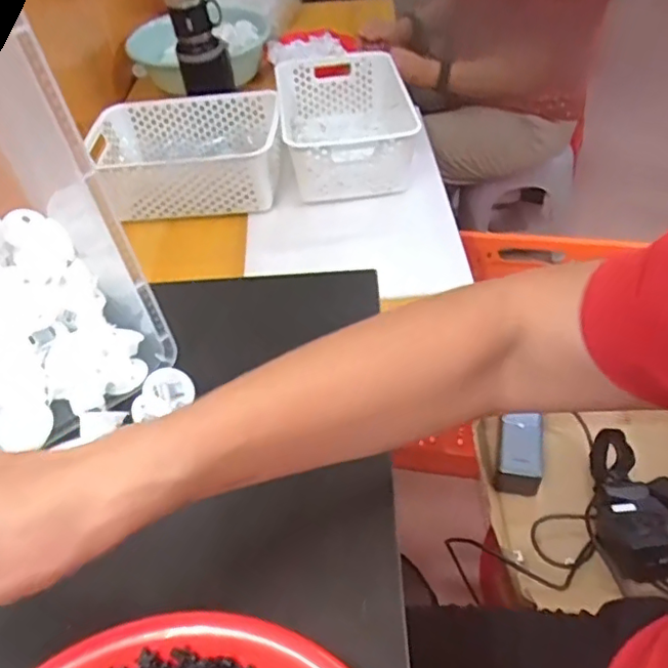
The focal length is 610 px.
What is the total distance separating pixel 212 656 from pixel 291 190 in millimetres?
788

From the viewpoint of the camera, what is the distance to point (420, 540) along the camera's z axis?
1.08 m

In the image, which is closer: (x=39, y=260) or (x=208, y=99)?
(x=39, y=260)

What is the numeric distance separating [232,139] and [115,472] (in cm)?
90.9

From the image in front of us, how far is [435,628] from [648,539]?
28.5 cm

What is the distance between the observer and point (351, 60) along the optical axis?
1.11 metres

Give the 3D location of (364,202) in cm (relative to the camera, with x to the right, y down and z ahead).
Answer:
(4.9, -21.4, 99.9)

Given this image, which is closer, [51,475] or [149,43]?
[51,475]

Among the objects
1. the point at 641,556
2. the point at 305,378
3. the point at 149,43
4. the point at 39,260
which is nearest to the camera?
the point at 305,378

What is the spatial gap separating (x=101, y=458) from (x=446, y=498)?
0.91 metres

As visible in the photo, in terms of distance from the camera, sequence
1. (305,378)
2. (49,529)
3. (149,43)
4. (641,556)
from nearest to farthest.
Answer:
(49,529) → (305,378) → (641,556) → (149,43)

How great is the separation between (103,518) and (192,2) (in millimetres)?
994

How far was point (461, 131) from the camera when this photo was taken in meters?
1.32

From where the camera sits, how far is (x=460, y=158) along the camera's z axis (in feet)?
4.50

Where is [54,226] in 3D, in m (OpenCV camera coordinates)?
(-0.212, -0.081, 0.465)

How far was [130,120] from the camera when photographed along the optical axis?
1.05 m

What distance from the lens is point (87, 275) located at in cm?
46.7

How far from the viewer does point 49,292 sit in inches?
18.06

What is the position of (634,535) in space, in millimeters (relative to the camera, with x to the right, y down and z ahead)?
(327, 219, 666)

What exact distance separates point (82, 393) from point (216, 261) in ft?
1.38

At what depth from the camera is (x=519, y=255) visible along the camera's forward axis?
1.32 m

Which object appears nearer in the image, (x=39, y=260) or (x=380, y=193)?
(x=39, y=260)

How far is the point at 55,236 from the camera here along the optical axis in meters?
0.47
